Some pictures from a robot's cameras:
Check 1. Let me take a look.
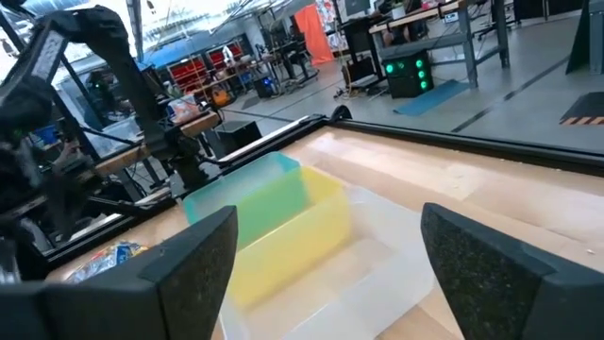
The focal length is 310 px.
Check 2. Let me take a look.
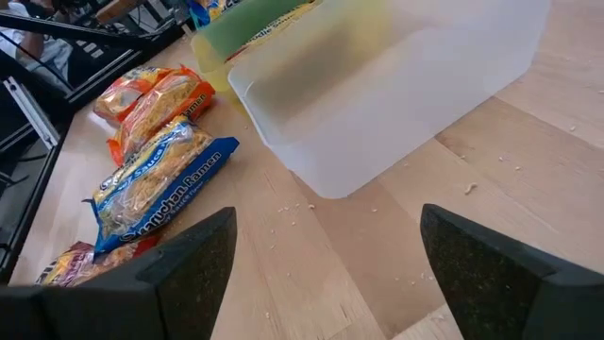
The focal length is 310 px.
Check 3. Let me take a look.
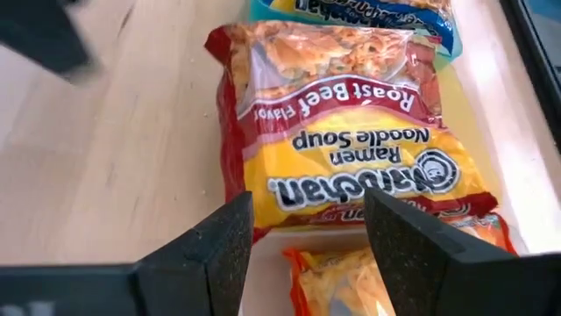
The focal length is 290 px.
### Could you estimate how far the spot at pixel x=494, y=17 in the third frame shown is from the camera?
roughly 42 cm

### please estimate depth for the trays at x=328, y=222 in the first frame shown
roughly 35 cm

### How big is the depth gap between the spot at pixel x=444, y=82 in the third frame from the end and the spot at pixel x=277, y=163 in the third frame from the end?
roughly 317 cm

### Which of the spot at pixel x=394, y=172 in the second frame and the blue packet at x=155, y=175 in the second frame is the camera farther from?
the blue packet at x=155, y=175 in the second frame

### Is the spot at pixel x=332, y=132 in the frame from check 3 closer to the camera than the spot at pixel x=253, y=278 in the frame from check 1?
yes

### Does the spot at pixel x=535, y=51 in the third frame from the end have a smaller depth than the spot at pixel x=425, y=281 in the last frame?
no

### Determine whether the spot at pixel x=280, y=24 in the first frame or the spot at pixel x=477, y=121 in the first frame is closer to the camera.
the spot at pixel x=477, y=121 in the first frame

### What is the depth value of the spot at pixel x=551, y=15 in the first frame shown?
roughly 404 cm

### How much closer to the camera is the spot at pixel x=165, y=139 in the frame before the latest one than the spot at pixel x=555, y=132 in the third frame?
5 cm

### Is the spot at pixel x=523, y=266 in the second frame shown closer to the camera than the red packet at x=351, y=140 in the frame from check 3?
yes

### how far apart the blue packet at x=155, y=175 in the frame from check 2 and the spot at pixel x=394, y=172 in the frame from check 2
roughly 20 cm

